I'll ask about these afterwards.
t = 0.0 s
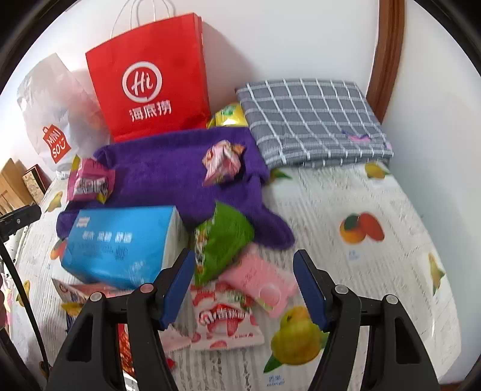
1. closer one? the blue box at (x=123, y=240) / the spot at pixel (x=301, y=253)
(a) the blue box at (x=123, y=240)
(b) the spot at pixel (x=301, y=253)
b
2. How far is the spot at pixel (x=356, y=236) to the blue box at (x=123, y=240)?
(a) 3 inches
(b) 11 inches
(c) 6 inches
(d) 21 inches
b
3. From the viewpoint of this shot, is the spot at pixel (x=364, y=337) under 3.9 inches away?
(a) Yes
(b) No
b
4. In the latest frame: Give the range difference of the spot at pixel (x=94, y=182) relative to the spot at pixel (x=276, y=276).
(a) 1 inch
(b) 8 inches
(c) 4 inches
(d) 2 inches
d
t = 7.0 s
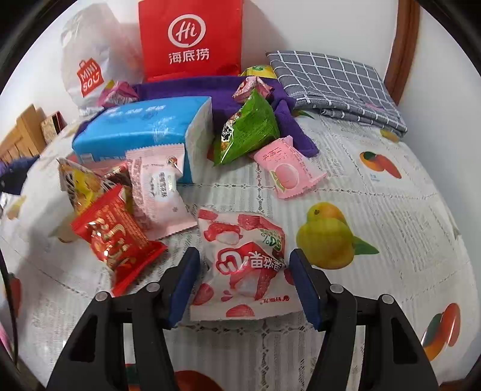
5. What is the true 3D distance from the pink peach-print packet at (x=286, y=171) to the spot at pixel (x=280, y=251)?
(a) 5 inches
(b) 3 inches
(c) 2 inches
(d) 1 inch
b
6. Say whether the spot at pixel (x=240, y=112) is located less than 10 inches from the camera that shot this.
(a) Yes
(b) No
a
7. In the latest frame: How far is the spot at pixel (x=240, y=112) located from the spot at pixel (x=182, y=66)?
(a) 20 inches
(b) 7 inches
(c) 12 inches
c
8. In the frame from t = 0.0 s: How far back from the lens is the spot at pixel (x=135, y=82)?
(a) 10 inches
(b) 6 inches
a
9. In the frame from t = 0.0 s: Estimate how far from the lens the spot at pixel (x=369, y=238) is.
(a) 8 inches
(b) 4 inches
a
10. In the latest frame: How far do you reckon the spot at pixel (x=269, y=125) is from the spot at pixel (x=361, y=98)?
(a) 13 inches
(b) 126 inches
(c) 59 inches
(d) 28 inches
a
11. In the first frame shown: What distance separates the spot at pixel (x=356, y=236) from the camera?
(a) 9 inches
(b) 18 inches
a
